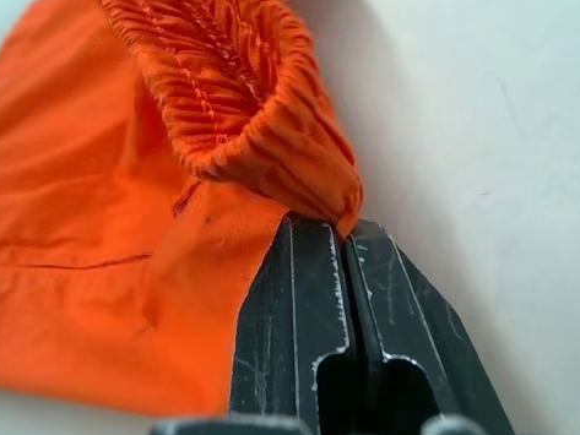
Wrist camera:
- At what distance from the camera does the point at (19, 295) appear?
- 167 millimetres
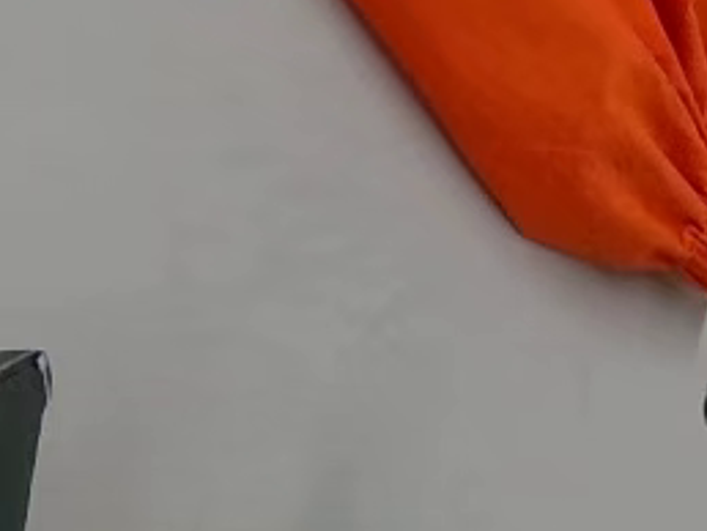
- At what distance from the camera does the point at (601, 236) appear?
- 241 millimetres
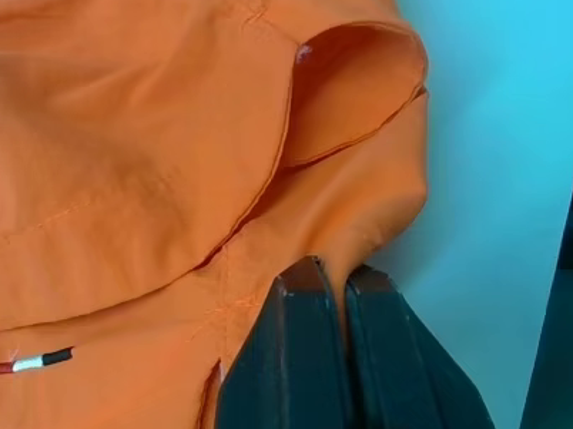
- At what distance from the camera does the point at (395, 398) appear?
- 63 millimetres
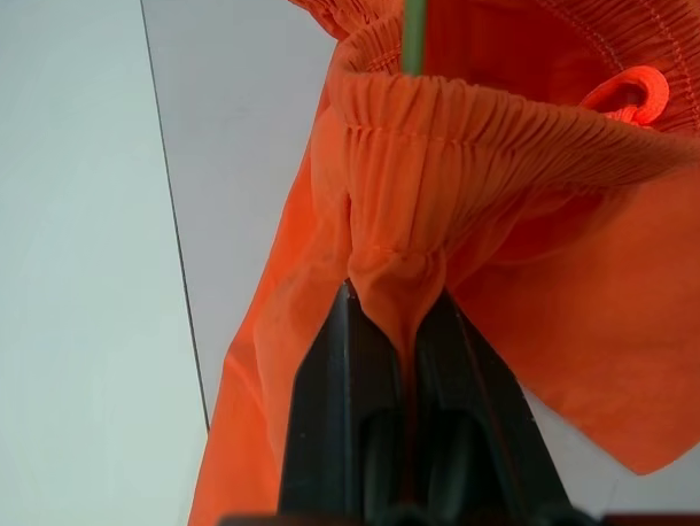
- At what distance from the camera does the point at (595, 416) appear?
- 178 millimetres
